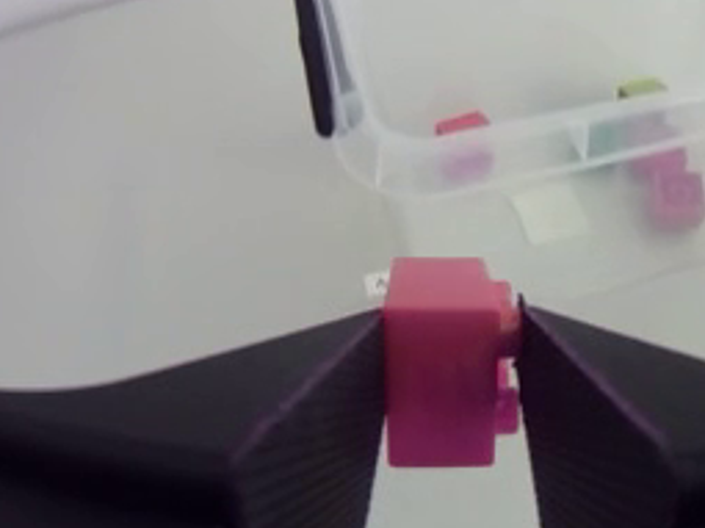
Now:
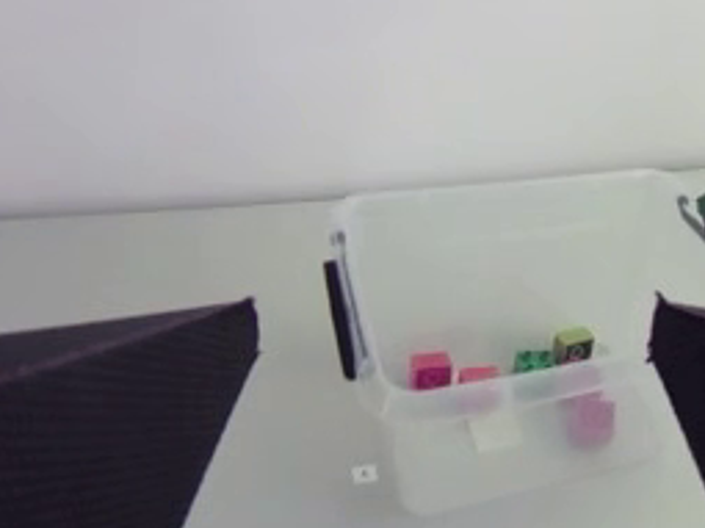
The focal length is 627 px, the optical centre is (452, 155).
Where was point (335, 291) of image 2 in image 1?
[309, 19]
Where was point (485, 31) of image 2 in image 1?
out of view
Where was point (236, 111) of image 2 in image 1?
out of view
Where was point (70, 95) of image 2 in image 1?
out of view
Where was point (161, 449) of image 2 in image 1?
on the gripper
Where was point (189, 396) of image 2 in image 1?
on the gripper
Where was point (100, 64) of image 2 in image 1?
out of view
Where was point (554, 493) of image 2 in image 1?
[633, 296]
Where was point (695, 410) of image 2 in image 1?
on the gripper
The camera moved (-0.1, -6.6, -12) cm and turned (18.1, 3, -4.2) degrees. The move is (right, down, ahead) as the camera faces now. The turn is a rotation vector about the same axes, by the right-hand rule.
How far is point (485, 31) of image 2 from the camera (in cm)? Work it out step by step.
Match in image 1: out of view, so can't triangulate
Estimated depth ≈ 70.7 cm
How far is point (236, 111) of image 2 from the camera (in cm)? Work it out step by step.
Match in image 1: out of view, so can't triangulate
Estimated depth ≈ 67.4 cm
